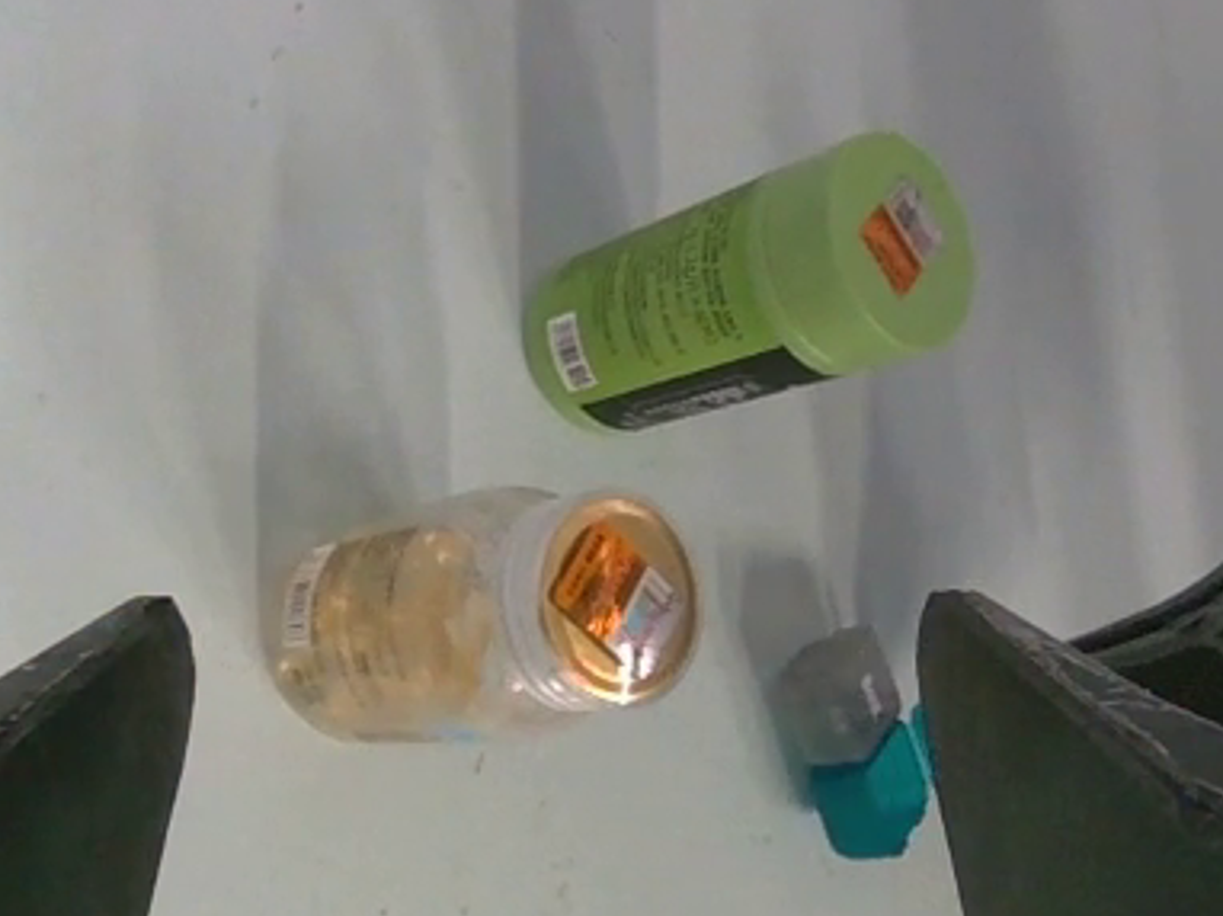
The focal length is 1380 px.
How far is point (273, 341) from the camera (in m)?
0.318
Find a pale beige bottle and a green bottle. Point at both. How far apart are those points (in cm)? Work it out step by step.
Pale beige bottle: pixel (485, 616), depth ≈ 24.5 cm
Green bottle: pixel (798, 280), depth ≈ 29.2 cm
Offset in the image plane ≈ 9.1 cm
Depth offset = 29.2 − 24.5 = 4.7 cm
Straight-line distance = √(offset in the image plane² + depth offset²) = √(9.1² + 4.7²) = 10.2 cm
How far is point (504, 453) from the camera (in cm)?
35.4
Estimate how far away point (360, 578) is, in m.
0.276
